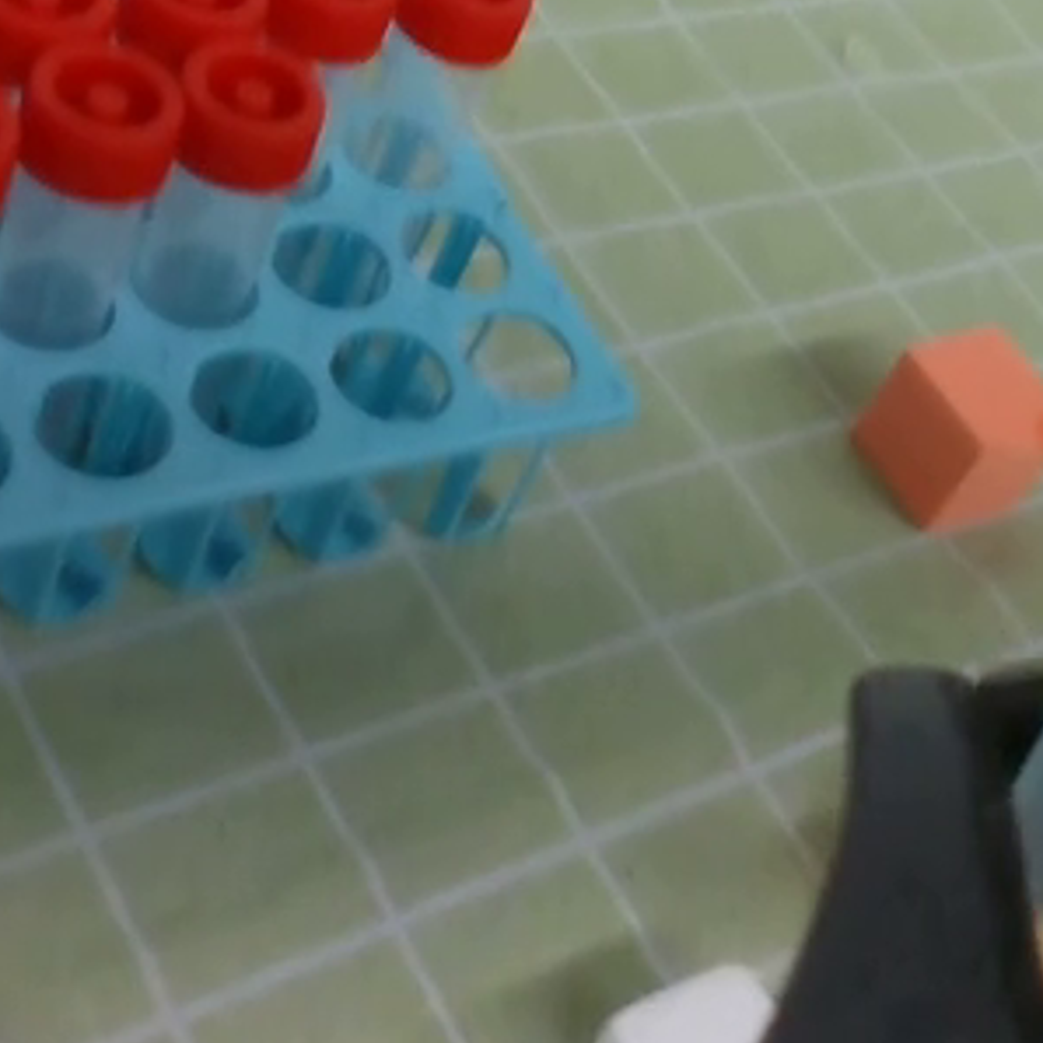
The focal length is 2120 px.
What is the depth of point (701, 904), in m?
0.42
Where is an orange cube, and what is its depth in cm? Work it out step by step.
Location: (957, 428)
Opposite edges: (884, 489), (1034, 369)
Apparent span = sqrt((1034 - 884)**2 + (489 - 369)**2) = 192 px
True span ~ 4.8 cm
Depth = focal length * true span / apparent span = 2120 * 4.8 / 192 = 53.0 cm
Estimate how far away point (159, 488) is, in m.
0.39
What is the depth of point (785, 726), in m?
0.47
